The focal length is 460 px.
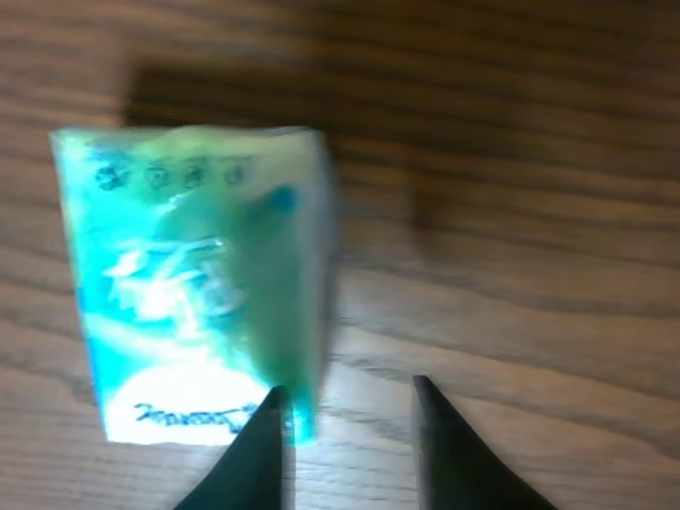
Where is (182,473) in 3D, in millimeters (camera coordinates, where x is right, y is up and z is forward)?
(-50, -70, 145)

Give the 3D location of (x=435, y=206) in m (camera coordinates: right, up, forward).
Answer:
(0.025, 0.013, 0.120)

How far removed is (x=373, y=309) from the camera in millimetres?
129

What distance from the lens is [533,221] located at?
0.121 m

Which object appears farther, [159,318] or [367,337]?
[367,337]

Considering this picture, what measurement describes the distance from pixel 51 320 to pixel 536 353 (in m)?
0.139

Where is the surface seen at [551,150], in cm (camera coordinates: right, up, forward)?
(5.3, 2.6, 11.6)

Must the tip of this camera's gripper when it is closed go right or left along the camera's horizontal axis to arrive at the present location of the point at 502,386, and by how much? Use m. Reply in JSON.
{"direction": "right", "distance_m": 0.049}

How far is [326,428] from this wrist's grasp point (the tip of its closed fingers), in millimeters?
49

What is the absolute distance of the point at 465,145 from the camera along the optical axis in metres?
0.115

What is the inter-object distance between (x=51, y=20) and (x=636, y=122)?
0.471 ft

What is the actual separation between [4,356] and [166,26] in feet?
0.342

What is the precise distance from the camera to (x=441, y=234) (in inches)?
4.81

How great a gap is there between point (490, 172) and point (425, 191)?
0.68 inches

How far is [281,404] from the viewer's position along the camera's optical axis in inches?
3.29

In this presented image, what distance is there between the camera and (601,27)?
0.352 ft

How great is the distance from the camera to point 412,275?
4.94 inches

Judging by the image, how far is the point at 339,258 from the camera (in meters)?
0.124

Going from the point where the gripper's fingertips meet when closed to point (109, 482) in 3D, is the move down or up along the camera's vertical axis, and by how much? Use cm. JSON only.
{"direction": "down", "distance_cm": 3.9}

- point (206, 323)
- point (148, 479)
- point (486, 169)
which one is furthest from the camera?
point (148, 479)

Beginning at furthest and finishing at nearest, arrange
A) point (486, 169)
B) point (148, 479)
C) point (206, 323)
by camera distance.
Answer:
point (148, 479)
point (486, 169)
point (206, 323)

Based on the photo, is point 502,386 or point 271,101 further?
point 502,386

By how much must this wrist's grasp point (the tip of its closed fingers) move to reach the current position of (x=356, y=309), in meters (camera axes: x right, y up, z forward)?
(0.005, 0.019, 0.034)

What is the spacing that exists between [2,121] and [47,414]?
0.086 metres

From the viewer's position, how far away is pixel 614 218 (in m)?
0.121
